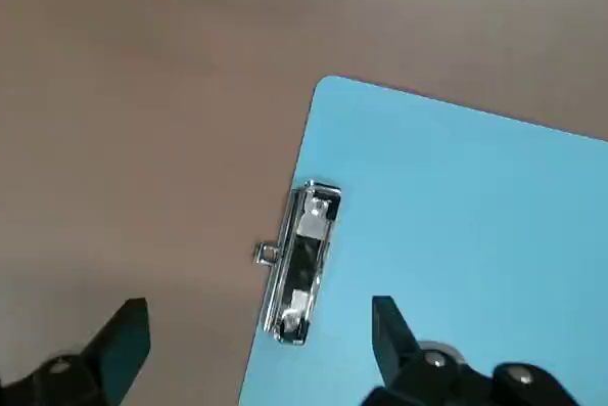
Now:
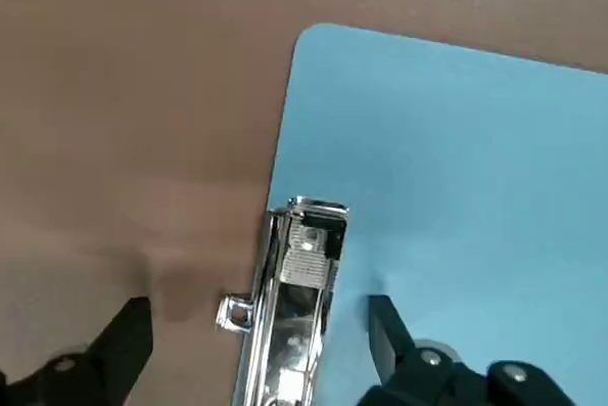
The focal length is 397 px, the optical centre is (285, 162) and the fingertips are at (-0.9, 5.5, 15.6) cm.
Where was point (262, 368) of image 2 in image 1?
[281, 288]
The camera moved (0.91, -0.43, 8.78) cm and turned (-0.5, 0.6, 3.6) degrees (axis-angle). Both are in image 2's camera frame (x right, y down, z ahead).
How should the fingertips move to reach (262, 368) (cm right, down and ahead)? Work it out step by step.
Same point in image 1: (281, 288)
Lens distortion: small
Corrected for the turn = (281, 288) rotated by (0.5, -0.6, -3.6) degrees = (285, 284)
Shift in y = 284 - 368 = -84 px
Pixels from centre = 284 - 162 = 122 px
Depth = (focal length * move down - pixels from centre * move ahead) / shift = (397 * (-0.43) - 122 * 8.78) / (-84) = (-170.71 - 1071.16) / (-84) = -1241.87 / (-84) = 14.8 cm
Right of the camera = (x - centre x) * depth / focal length = (262 - 285) * 14.8 / 397 = -0.9 cm
Down from the camera = (y - centre y) * depth / focal length = (368 - 162) * 14.8 / 397 = 7.7 cm
Offset = (right, down, depth) - fingertips = (-0.9, 7.7, 14.8) - (-0.9, 5.5, 15.6) = (0.0, 2.2, -0.8) cm
Is that point where the fingertips would close? no
